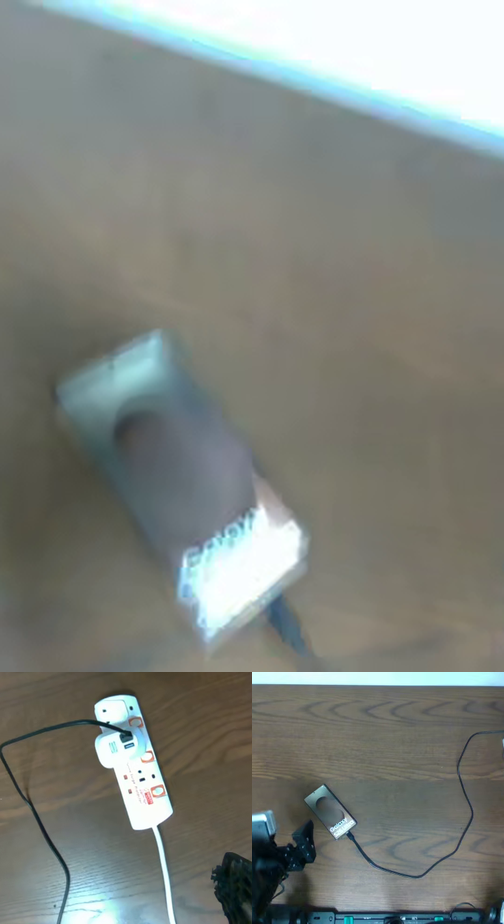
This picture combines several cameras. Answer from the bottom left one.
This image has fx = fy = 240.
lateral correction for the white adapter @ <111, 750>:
0.027 meters right
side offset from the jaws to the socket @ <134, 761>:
0.063 meters right
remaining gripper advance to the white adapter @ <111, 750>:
0.256 meters
